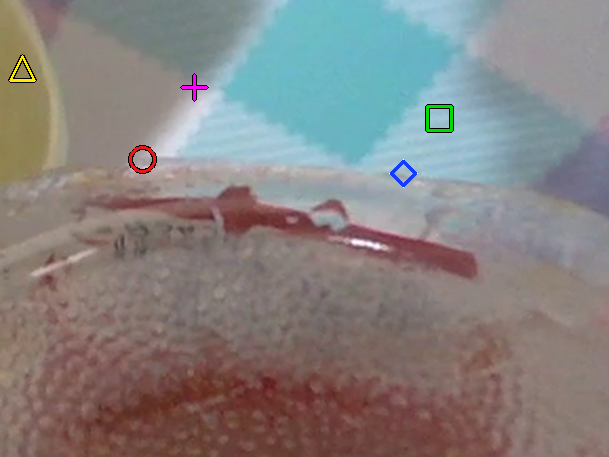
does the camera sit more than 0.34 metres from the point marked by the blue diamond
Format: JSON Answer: {"estimate": true}
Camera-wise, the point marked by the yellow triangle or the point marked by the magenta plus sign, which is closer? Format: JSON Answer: {"estimate": "point marked by the yellow triangle"}
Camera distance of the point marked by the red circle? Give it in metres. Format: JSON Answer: {"estimate_m": 0.450}
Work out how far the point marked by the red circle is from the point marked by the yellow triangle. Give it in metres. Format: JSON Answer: {"estimate_m": 0.168}
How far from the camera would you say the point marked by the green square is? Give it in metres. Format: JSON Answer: {"estimate_m": 0.439}
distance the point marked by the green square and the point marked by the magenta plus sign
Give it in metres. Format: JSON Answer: {"estimate_m": 0.129}
